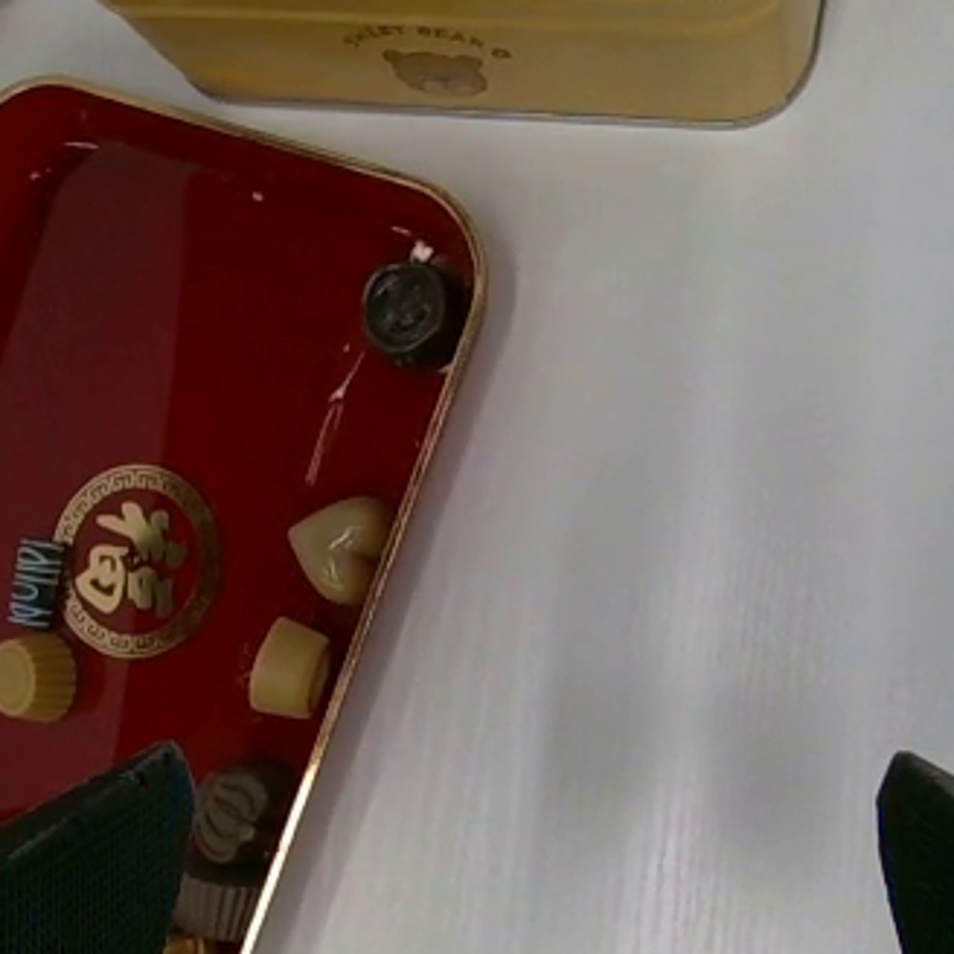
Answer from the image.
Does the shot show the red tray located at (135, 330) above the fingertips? Yes.
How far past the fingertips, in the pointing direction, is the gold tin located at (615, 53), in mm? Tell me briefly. Approx. 187 millimetres.
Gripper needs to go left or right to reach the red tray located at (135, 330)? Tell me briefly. Confirmed: left.
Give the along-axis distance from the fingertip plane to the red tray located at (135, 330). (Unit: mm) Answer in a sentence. The red tray located at (135, 330) is 195 millimetres ahead.
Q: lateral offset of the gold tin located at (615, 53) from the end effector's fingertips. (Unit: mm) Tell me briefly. 17 millimetres right, approximately.
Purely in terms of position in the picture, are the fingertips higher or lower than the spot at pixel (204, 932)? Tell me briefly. The fingertips are higher in the picture.
